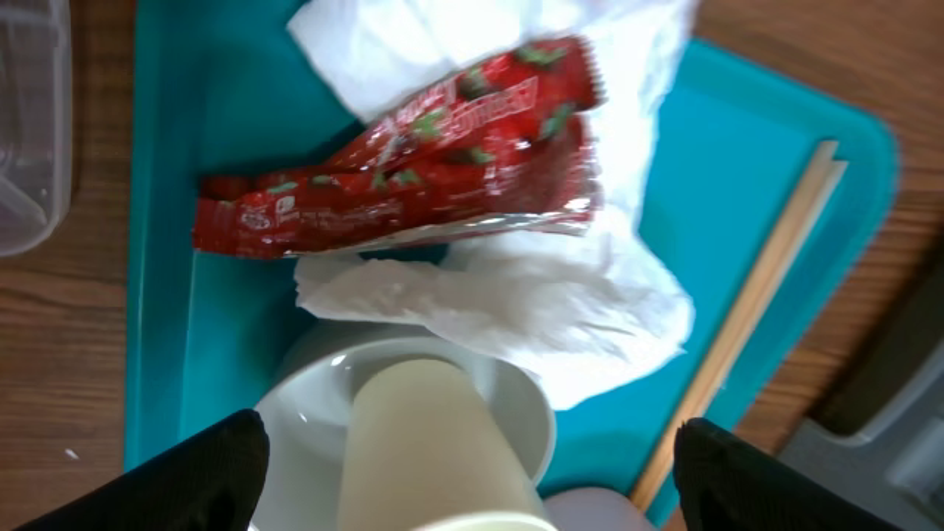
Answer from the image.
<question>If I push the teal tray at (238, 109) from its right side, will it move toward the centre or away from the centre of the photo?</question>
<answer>Away from the centre</answer>
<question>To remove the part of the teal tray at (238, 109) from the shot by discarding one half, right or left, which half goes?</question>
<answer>Left</answer>
